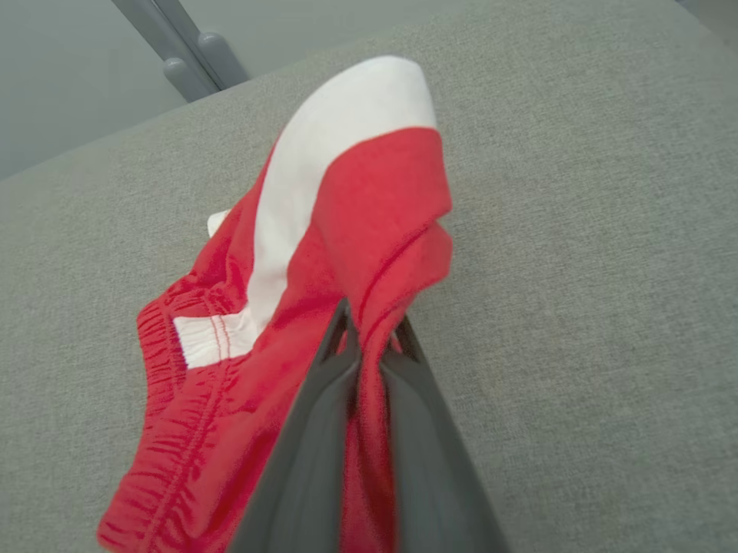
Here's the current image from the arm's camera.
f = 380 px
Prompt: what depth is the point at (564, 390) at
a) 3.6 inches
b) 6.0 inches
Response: b)

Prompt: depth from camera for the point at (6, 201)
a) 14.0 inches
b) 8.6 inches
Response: b)

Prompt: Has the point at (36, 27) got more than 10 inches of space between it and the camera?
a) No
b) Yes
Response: b)

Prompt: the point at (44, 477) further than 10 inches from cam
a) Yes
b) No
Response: b)

